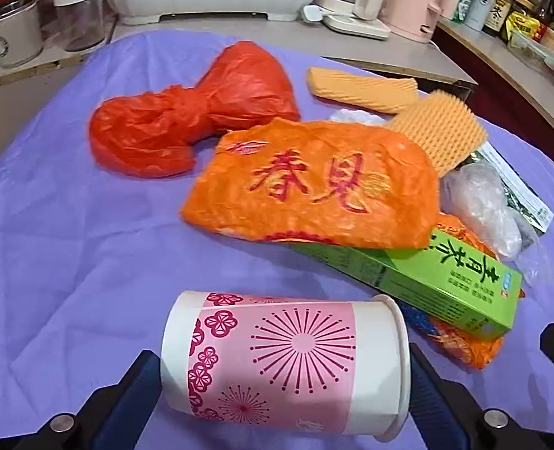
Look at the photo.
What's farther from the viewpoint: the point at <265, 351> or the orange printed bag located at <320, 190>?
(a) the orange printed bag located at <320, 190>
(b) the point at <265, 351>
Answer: a
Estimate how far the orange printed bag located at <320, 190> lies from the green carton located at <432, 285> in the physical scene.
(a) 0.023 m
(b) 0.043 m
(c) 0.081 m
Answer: c
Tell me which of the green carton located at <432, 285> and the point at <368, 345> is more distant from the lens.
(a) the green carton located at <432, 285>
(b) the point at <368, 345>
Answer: a
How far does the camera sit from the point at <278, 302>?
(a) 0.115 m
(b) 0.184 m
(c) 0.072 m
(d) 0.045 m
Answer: a
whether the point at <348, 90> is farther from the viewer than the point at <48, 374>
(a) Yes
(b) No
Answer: a
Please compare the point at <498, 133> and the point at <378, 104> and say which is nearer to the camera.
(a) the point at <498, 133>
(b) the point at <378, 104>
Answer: b
